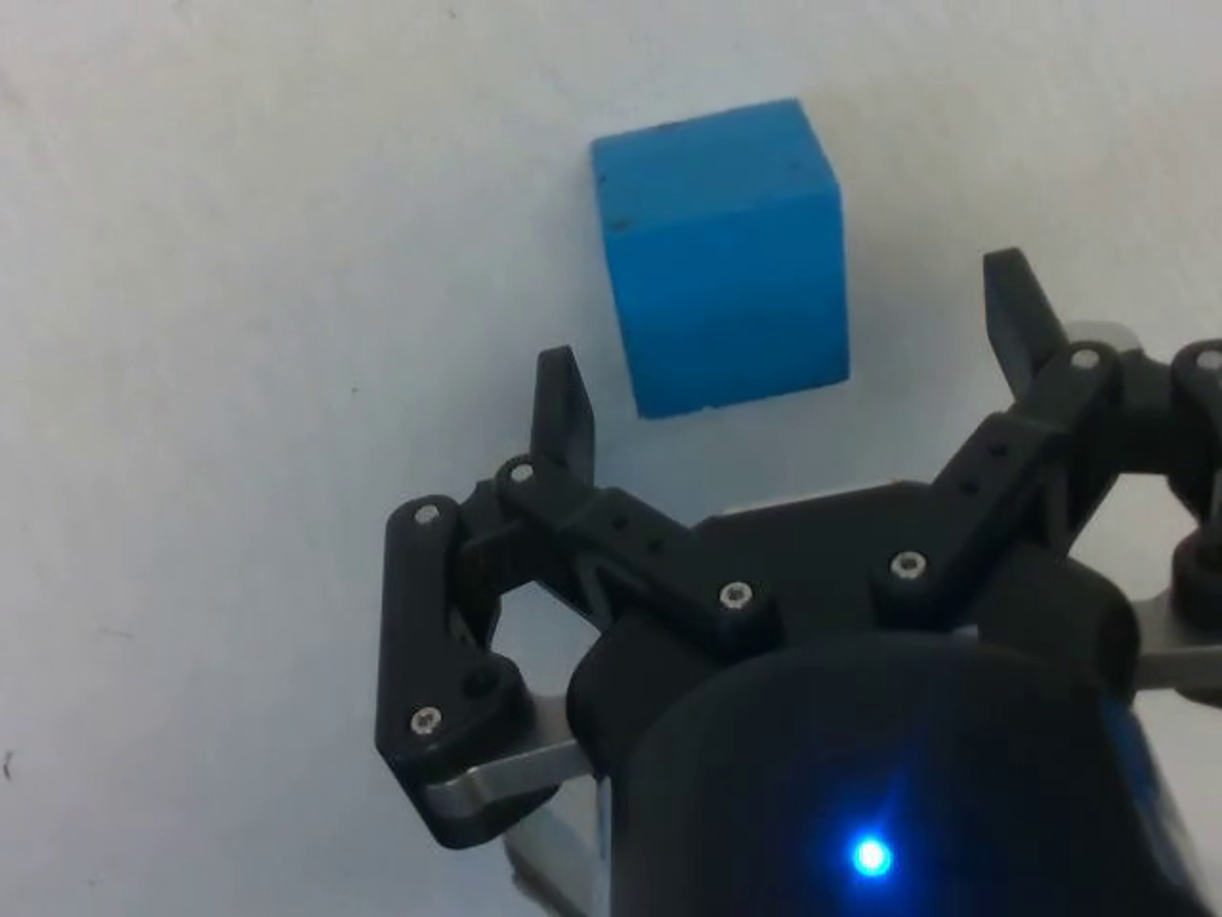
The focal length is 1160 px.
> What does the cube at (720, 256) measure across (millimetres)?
I'd say 46 millimetres.
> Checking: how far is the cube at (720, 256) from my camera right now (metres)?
The depth is 0.228 metres.
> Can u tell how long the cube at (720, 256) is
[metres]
It comes to about 0.065 metres.
